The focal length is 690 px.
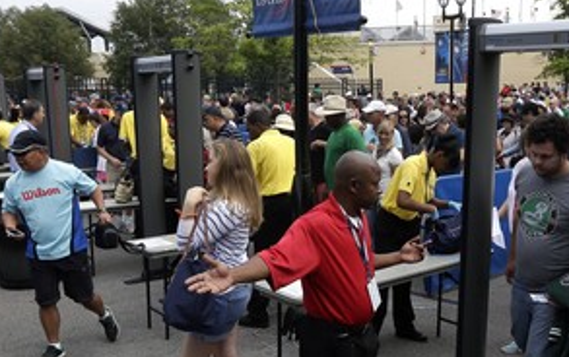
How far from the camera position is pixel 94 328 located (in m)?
6.74

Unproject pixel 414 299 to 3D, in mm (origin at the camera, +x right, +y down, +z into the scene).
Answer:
(1405, 1312, 7250)

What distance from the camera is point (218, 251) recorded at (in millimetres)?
4178

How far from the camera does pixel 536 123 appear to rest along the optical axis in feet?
12.4

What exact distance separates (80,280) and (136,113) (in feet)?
9.85

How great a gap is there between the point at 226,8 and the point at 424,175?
80.6 feet

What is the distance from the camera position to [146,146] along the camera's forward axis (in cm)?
860

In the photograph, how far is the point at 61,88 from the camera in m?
10.9

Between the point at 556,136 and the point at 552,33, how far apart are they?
57 cm

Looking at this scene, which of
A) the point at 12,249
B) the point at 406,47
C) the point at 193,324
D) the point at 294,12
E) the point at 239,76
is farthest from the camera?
the point at 406,47

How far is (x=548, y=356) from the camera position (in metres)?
3.75

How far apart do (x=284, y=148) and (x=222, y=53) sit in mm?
26460

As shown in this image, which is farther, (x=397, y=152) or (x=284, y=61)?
(x=284, y=61)

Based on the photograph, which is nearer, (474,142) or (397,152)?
(474,142)

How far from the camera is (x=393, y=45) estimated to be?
198 feet

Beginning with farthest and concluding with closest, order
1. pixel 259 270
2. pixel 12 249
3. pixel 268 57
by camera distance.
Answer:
pixel 268 57
pixel 12 249
pixel 259 270

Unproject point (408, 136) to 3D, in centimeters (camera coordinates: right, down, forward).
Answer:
(217, -73, 1192)

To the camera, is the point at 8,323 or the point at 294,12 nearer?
the point at 294,12

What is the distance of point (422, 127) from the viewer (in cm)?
1269

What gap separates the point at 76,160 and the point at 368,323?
10.5 meters

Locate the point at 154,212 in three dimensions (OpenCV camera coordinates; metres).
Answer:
(-1.54, 0.43, 8.67)

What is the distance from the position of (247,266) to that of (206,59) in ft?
102

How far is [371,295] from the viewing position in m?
3.45
